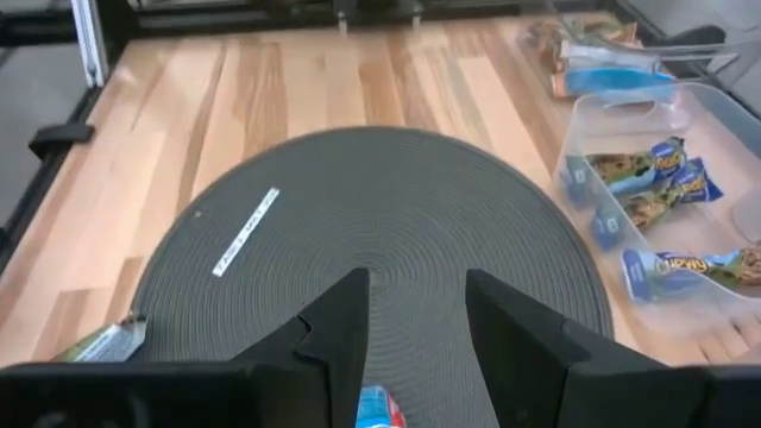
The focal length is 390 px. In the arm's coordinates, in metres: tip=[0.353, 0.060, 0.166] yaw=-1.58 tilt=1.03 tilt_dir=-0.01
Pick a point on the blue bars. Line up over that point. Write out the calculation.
Blue bars: at (379, 409)
Spot straight below the gripper: (396, 410)
Error right in the image ~ -0.010 m
Error up in the image ~ 0.000 m
Image right, in the arm's axes = (cos(yaw), sin(yaw)) = (cos(-1.58), sin(-1.58)) = (-0.009, -1.000)
Image up, in the arm's axes = (-sin(yaw), cos(yaw)) = (1.000, -0.009)
Move = error right * image right + error up * image up = -0.010 * (-0.009, -1.000) + 0.000 * (1.000, -0.009) = (0.000, 0.010) m
Goal = tip + move = (0.353, 0.060) + (0.000, 0.010) = (0.353, 0.070) m
Length of the move = sqrt(0.000**2 + 0.010**2) = 0.010 m
Lined up to begin with (within 0.02 m)? 0.010 < 0.02, so yes
